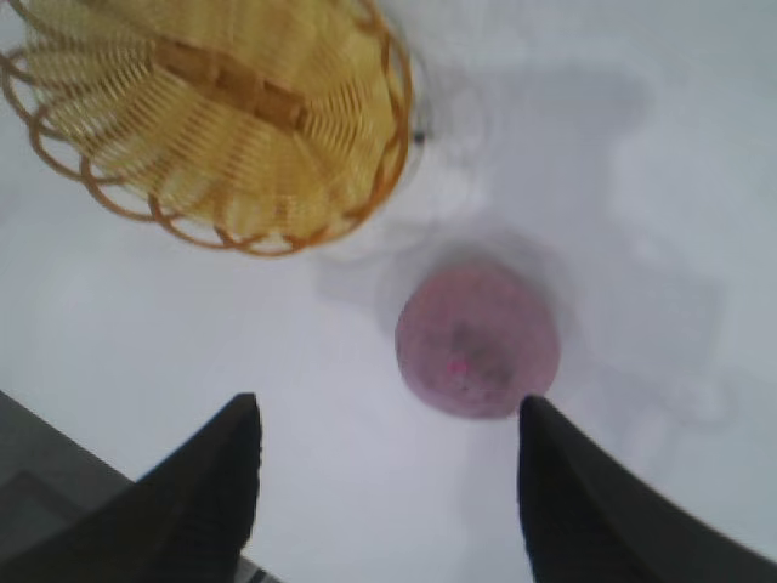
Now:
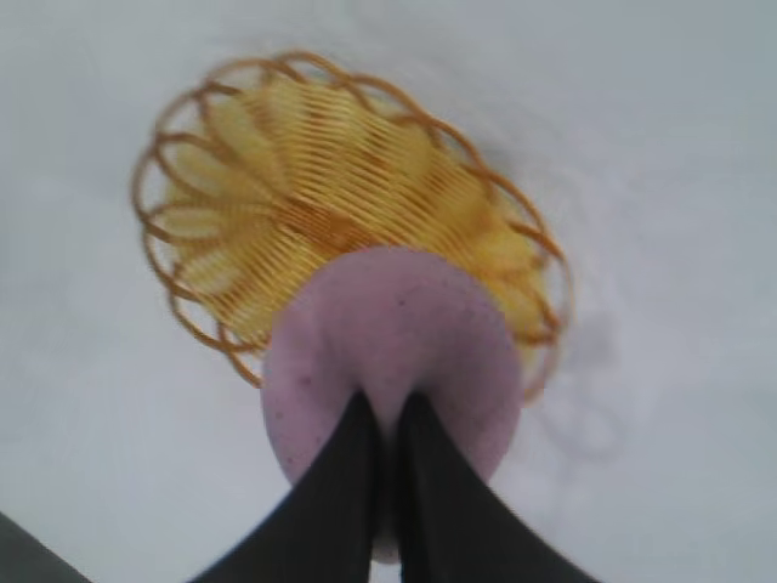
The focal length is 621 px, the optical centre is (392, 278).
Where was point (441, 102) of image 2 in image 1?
out of view
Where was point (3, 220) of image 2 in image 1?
out of view
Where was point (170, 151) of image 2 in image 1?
out of view
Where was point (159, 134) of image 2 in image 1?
out of view
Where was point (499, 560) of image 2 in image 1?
on the gripper
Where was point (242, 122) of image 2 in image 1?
out of view
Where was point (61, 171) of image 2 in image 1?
out of view
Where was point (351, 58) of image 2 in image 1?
out of view
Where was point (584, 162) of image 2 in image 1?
out of view
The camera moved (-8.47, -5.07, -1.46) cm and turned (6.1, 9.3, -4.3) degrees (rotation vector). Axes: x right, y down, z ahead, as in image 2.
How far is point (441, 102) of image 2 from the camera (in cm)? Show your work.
Match in image 1: out of view, so can't triangulate
Depth by eye ≈ 27.3 cm
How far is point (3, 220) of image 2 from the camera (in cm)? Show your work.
Match in image 1: out of view, so can't triangulate
Depth by eye ≈ 30.3 cm
